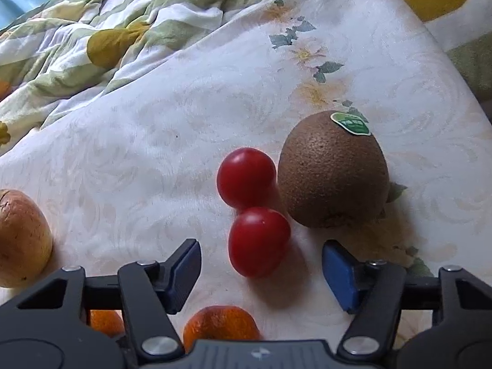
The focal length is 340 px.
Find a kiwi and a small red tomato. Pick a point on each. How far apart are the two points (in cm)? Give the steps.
Kiwi: pixel (332, 172), depth ≈ 14.1 cm
Small red tomato: pixel (260, 232), depth ≈ 15.2 cm
Difference in the image plane ≈ 4.0 cm
Depth difference = 15.2 - 14.1 = 1.1 cm
Straight-line distance = √(difference in the image plane² + depth difference²) = √(4.0² + 1.1²) = 4.1 cm
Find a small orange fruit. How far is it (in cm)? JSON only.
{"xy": [232, 323], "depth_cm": 13.2}
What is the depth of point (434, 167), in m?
0.158
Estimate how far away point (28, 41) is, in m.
0.707
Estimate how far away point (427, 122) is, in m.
0.169
